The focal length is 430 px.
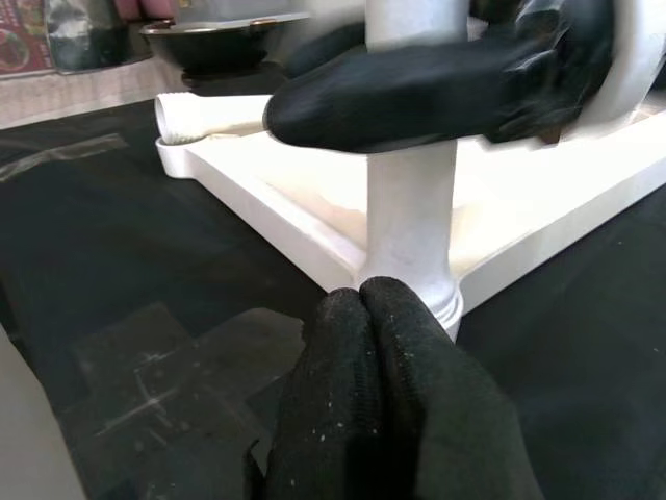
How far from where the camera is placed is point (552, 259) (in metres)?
0.263

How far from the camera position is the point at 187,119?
0.362 meters

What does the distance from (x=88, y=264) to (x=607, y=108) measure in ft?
0.953

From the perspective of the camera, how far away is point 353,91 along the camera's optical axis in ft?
0.295

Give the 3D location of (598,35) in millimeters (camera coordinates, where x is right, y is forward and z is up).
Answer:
(55, 91, 48)

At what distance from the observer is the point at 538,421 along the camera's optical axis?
171mm

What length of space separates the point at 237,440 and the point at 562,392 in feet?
0.453

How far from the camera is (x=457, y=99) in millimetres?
91

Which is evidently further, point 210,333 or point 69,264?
point 69,264

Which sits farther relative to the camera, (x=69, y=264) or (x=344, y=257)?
(x=69, y=264)

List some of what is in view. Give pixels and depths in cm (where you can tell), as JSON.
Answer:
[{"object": "leg", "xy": [410, 229], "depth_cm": 15.8}, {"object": "dark bowl", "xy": [208, 36]}]

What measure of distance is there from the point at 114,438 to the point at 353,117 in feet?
0.525

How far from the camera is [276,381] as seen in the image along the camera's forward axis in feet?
0.626

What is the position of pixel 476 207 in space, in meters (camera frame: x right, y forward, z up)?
(0.086, 0.272, 0.031)

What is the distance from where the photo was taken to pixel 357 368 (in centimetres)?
6.5

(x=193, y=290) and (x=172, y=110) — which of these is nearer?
(x=193, y=290)

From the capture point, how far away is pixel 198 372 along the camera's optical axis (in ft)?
0.644

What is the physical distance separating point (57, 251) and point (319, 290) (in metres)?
0.191
